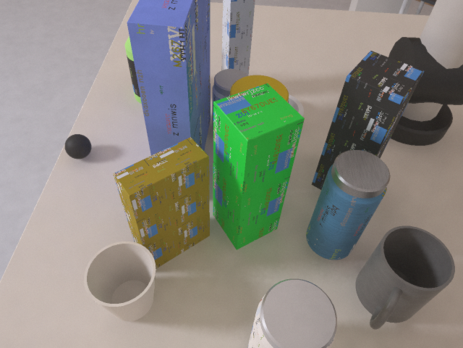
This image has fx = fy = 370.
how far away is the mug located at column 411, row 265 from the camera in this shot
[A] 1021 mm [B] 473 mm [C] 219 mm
B
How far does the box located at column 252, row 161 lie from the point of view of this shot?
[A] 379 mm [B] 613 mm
A
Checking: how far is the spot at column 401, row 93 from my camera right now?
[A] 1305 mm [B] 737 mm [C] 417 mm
C
